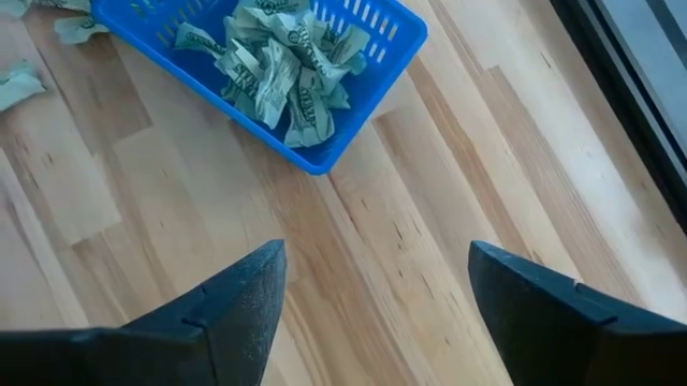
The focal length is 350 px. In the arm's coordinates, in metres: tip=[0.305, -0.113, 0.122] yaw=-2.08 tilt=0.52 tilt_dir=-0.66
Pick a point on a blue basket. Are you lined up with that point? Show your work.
Blue basket: pixel (144, 25)
Where the gripper would land: (348, 250)
Gap right in the image ≈ -0.128 m
Gap up in the image ≈ 0.135 m
Image right, in the arm's axes = (cos(yaw), sin(yaw)) = (cos(-2.08), sin(-2.08)) = (-0.487, -0.873)
Image up, in the arm's axes = (-sin(yaw), cos(yaw)) = (0.873, -0.487)
Move = gap right * image right + gap up * image up = -0.128 * (-0.487, -0.873) + 0.135 * (0.873, -0.487) = (0.180, 0.046) m
New position = tip + move = (0.305, -0.113) + (0.180, 0.046) = (0.485, -0.067) m
Length of the move = sqrt(0.180^2 + 0.046^2) = 0.186 m
Lined up (within 0.02 m)? 0.186 >= 0.02, so no
